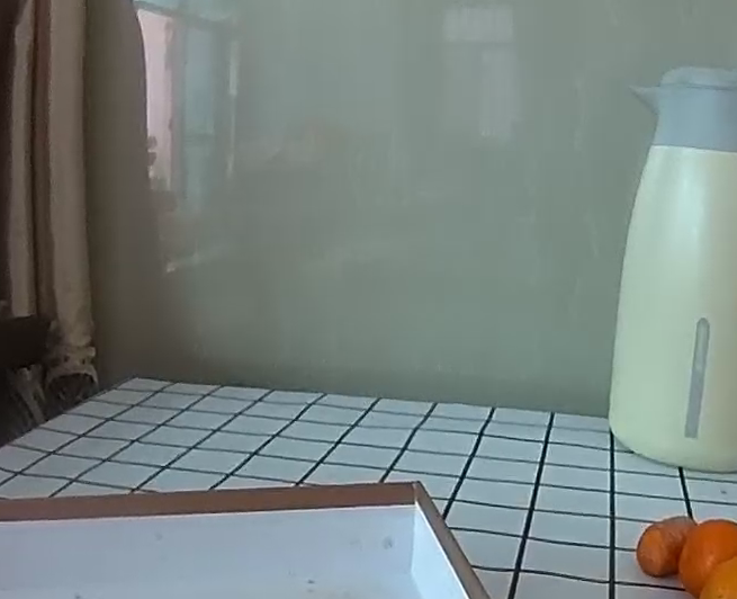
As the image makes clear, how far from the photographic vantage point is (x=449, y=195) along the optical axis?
0.69 m

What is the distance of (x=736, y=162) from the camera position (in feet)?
1.64

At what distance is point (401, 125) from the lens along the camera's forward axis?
69.5 cm

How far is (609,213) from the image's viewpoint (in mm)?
656

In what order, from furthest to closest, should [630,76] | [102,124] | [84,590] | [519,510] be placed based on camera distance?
[102,124] → [630,76] → [519,510] → [84,590]

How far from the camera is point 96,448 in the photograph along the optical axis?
0.57 m

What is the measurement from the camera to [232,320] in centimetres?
75.7

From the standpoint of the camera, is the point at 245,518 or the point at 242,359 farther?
the point at 242,359

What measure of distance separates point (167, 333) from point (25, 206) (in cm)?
18.4

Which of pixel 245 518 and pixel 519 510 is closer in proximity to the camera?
pixel 245 518

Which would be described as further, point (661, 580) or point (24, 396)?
point (24, 396)

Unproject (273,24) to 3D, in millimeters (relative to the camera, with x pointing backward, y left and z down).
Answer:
(-714, 86, -245)

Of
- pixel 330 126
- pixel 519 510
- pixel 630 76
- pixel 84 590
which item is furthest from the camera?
pixel 330 126

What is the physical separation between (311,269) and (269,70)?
0.18 metres

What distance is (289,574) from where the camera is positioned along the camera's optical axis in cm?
36.4

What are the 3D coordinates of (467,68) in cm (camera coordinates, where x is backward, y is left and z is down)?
(-67.4, -7.7, -19.3)

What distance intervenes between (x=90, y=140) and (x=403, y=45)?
309mm

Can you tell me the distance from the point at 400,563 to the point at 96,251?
0.53m

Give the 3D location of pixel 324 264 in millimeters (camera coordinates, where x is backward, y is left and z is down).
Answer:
(-727, 38, -31)

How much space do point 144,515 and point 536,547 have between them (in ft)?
0.66

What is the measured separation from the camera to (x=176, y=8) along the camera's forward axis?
0.73 metres

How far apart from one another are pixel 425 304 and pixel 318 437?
16.8 centimetres

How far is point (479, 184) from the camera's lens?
2.239 ft
